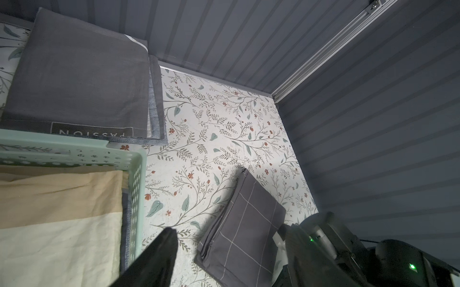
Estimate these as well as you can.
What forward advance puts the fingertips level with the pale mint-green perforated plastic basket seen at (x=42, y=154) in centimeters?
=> 12.4
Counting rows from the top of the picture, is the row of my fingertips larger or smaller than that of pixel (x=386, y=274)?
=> smaller
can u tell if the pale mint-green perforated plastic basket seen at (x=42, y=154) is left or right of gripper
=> left
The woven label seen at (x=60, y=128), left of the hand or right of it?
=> left
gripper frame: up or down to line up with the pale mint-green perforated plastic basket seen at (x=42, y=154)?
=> down
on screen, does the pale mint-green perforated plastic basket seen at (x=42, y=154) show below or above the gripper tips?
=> above
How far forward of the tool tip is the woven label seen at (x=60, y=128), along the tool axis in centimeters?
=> 17.8
